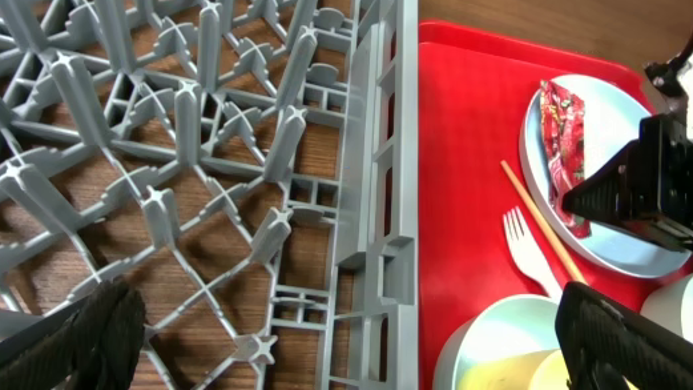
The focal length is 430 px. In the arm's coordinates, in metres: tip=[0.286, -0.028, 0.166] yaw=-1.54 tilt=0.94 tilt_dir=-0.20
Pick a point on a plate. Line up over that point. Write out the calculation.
Plate: pixel (628, 253)
Spot straight below the gripper: (256, 337)
Gap right in the image ≈ 0.294 m
Gap up in the image ≈ 0.070 m
Image right, in the arm's axes = (cos(yaw), sin(yaw)) = (cos(-1.54), sin(-1.54)) = (0.031, -1.000)
Image up, in the arm's axes = (-sin(yaw), cos(yaw)) = (1.000, 0.031)
Move = gap right × image right + gap up × image up = 0.294 × (0.031, -1.000) + 0.070 × (1.000, 0.031) = (0.079, -0.292) m
Goal = tip + move = (0.286, -0.028) + (0.079, -0.292) = (0.365, -0.320) m
Distance to move = √(0.079² + (-0.292)²) = 0.302 m
Lined up to begin with (within 0.02 m)? 0.302 ≥ 0.02, so no
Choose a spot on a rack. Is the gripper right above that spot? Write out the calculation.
Rack: pixel (382, 111)
Spot straight below the gripper: (256, 337)
Gap right in the image ≈ 0.055 m
Gap up in the image ≈ 0.125 m
Image right, in the arm's axes = (cos(yaw), sin(yaw)) = (cos(-1.54), sin(-1.54)) = (0.031, -1.000)
Image up, in the arm's axes = (-sin(yaw), cos(yaw)) = (1.000, 0.031)
Move = gap right × image right + gap up × image up = 0.055 × (0.031, -1.000) + 0.125 × (1.000, 0.031) = (0.127, -0.051) m
Goal = tip + move = (0.286, -0.028) + (0.127, -0.051) = (0.413, -0.079) m
Distance to move = √(0.127² + (-0.051)²) = 0.137 m
Lined up (within 0.02 m)? 0.137 ≥ 0.02, so no
